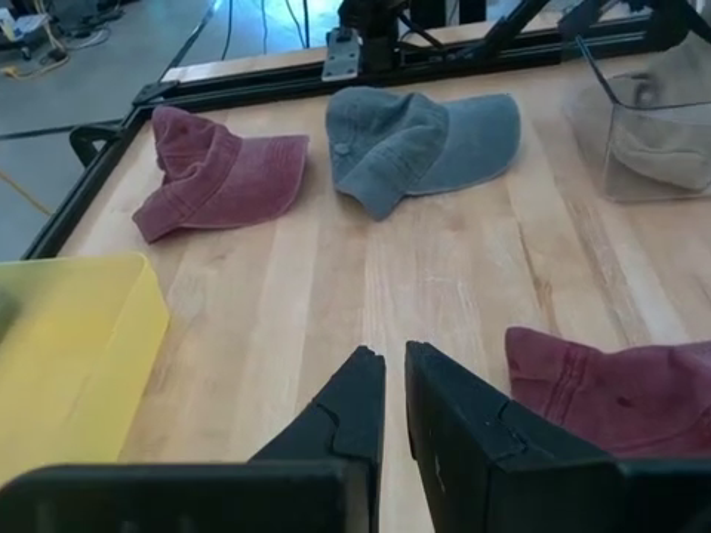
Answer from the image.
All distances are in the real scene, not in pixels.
Distance (the spot at pixel x=600, y=339, the spot at pixel x=230, y=286) = 31.2 cm
the spot at pixel x=344, y=45 distance from viewpoint = 72.7 cm
the spot at pixel x=230, y=286 depth from viewpoint = 44.5 cm
relative depth the spot at pixel x=390, y=36 wrt the spot at pixel x=600, y=339 = 30.2 cm
